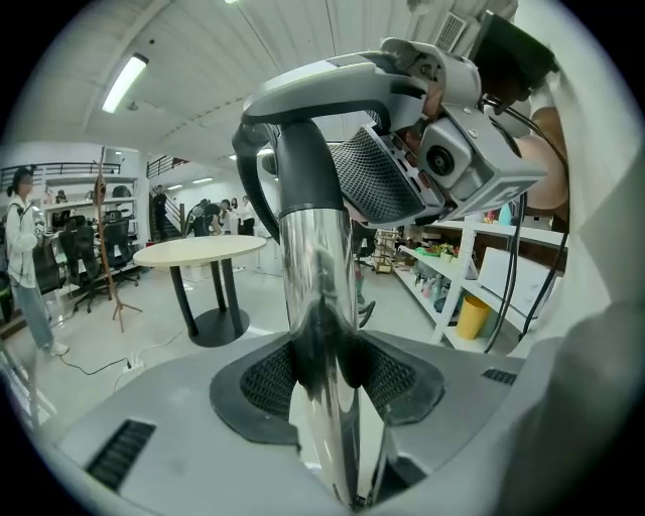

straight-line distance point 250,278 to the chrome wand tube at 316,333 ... 242.1 centimetres
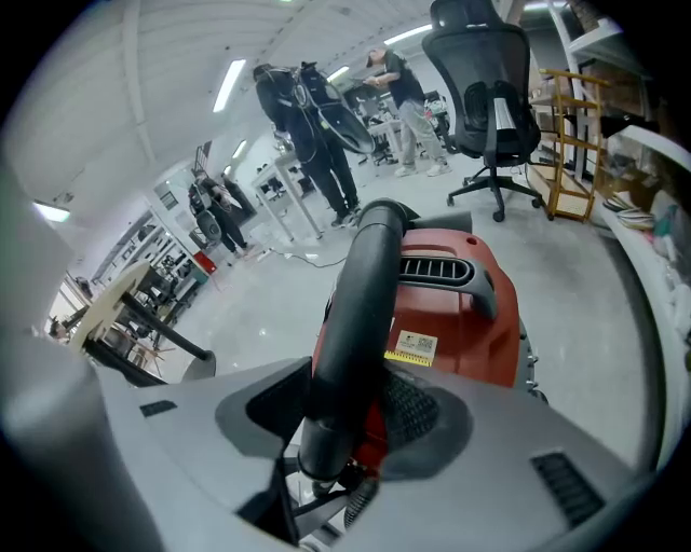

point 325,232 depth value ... 152.1 centimetres
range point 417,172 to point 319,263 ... 179.8 centimetres
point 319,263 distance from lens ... 116.1 centimetres
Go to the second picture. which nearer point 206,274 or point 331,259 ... Point 331,259
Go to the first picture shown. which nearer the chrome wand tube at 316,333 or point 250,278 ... The chrome wand tube at 316,333
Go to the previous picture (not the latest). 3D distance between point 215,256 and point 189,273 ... 229.9 centimetres
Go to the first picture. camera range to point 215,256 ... 67.0 centimetres
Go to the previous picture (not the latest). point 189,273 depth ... 209.1 centimetres
